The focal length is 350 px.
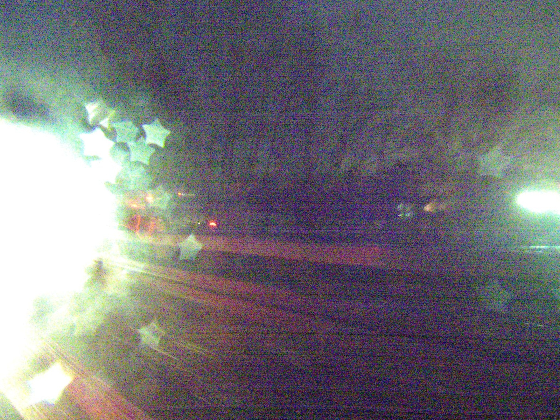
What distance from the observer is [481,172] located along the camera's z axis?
1303 cm

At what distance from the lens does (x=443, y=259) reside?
3419 centimetres

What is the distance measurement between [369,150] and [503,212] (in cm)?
604

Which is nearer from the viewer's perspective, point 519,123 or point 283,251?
point 519,123

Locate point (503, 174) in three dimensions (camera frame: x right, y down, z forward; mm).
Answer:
(8658, -1335, 14150)

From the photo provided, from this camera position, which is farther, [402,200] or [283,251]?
[283,251]

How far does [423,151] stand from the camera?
1520 centimetres

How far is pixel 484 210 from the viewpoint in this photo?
15.5 m

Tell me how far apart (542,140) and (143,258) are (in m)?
16.7

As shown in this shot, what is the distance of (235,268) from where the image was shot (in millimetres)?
16003

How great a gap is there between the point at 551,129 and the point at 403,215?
49.3ft

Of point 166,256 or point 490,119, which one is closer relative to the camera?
point 490,119

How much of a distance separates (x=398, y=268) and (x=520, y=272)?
927 centimetres

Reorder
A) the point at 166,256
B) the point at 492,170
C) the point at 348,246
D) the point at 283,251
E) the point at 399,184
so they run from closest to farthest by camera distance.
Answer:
1. the point at 492,170
2. the point at 166,256
3. the point at 399,184
4. the point at 283,251
5. the point at 348,246

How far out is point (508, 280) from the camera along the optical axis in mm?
19992

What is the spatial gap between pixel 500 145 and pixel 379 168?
5.78 m

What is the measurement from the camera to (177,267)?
524 inches

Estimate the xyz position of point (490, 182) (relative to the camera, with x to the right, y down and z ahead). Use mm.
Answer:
(8914, -1139, 15434)

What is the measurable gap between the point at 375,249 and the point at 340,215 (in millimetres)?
21275

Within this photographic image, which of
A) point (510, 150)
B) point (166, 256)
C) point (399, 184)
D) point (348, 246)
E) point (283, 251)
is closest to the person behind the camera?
point (510, 150)

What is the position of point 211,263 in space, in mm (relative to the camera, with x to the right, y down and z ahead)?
(-3426, 2587, 17124)

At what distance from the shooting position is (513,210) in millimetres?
15253

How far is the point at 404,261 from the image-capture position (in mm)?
30828
